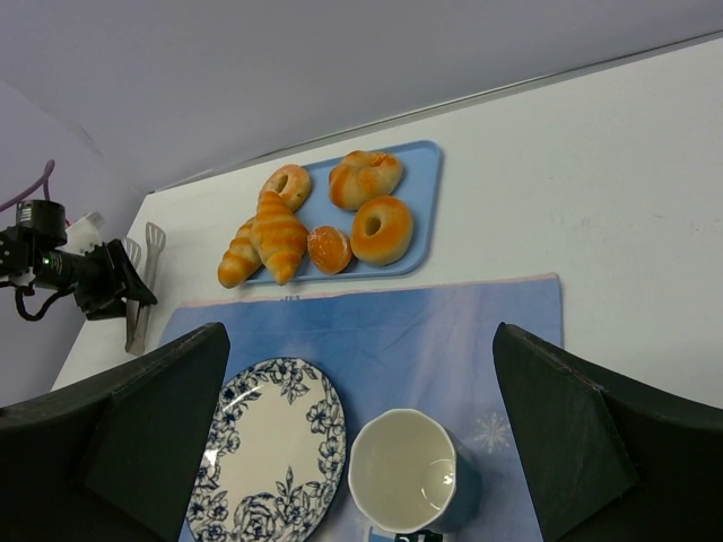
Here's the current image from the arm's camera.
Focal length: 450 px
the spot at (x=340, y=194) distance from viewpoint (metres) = 0.611
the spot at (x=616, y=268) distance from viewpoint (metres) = 0.425
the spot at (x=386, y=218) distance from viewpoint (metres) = 0.552
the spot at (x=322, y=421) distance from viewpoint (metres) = 0.479
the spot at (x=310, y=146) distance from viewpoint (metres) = 0.796
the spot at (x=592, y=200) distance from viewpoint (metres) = 0.474
